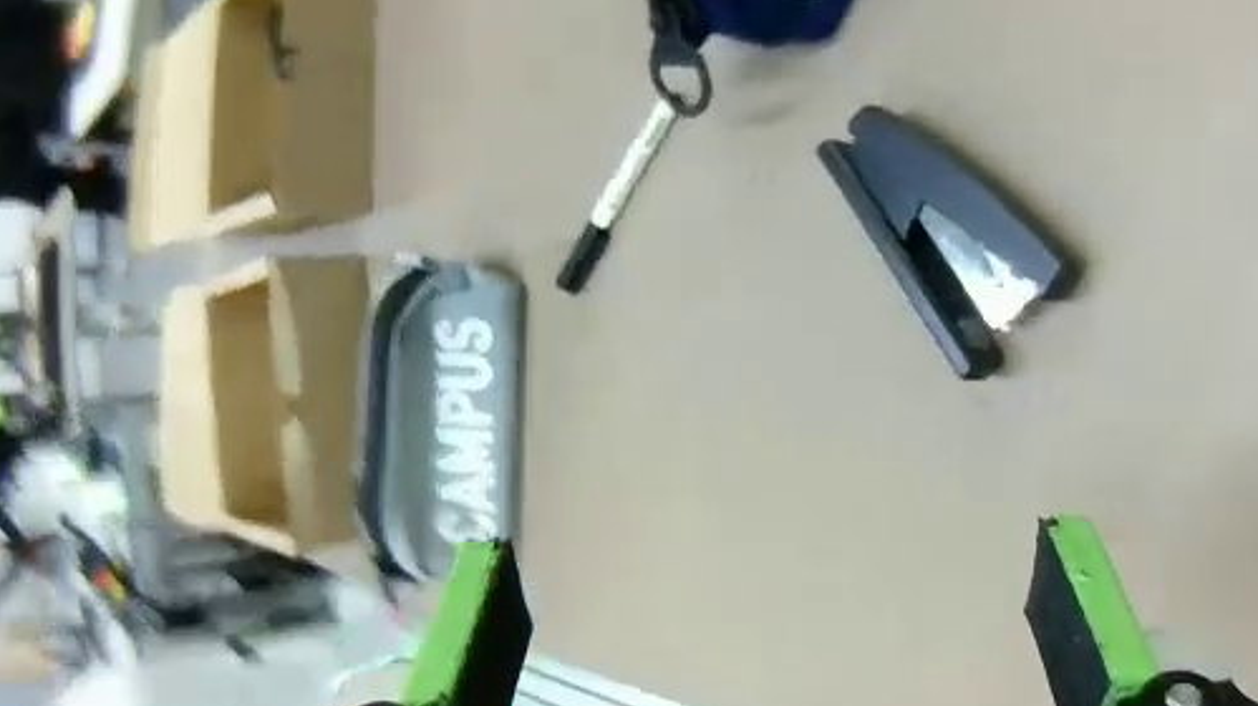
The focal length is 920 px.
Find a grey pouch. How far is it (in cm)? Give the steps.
Position in the image: (444, 356)
Endpoints: (362, 420), (521, 422)
Span in pixels = √((521 − 362)² + (422 − 420)²) = 159 px
True span ≈ 10.3 cm
Distance = focal length × true span ÷ span in pixels = 920 × 10.3 ÷ 159 = 59.6 cm
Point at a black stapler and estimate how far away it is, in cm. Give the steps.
Position in the image: (969, 263)
Endpoints: (893, 272), (984, 181)
Span in pixels = √((984 − 893)² + (272 − 181)²) = 129 px
True span ≈ 5.3 cm
Distance = focal length × true span ÷ span in pixels = 920 × 5.3 ÷ 129 = 37.8 cm
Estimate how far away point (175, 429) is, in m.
0.857
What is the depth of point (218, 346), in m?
0.788
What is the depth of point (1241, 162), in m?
0.301
